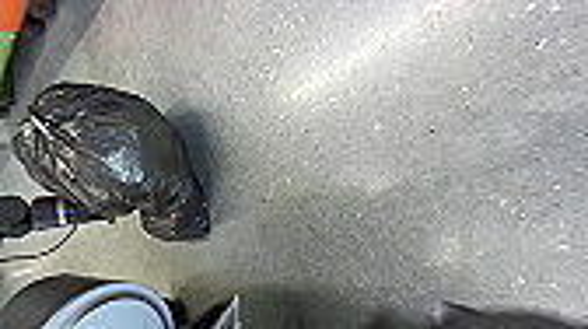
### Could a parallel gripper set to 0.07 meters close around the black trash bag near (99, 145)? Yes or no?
No.

